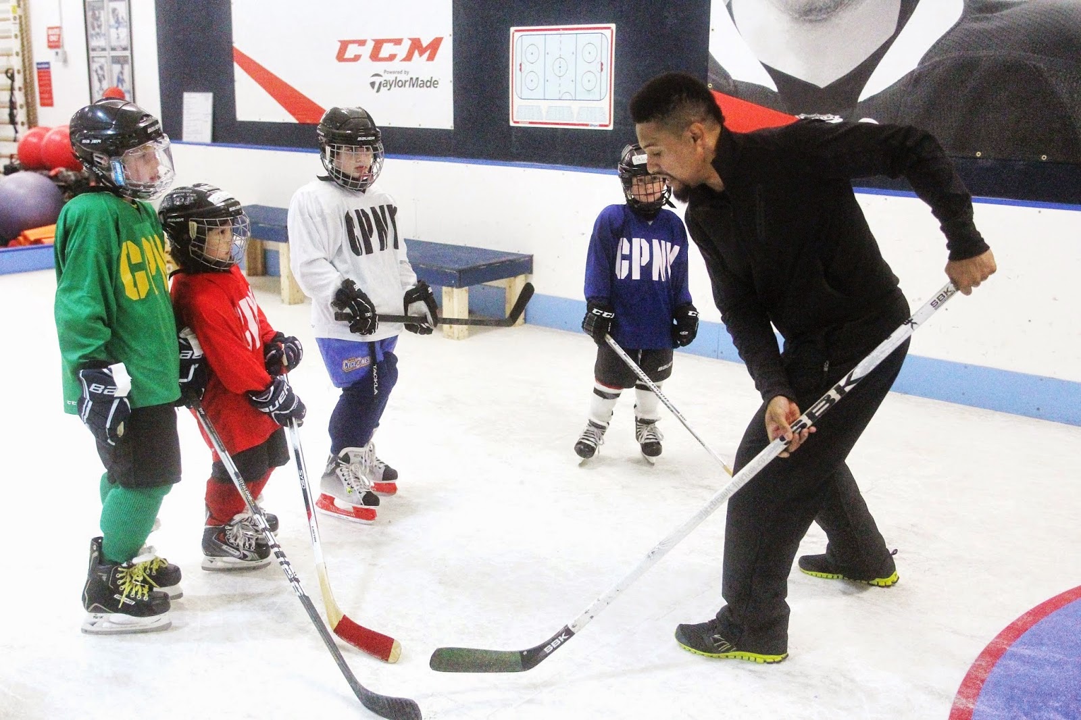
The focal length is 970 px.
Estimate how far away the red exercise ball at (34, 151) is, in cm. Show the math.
Edge pixels: (35, 126), (35, 170)
Actual size: about 32.8 cm
Size in the image = 170 - 126 = 44 px
Distance from the camera = focal length * actual size / size in the image = 970 * 32.8 / 44 = 723.1 cm
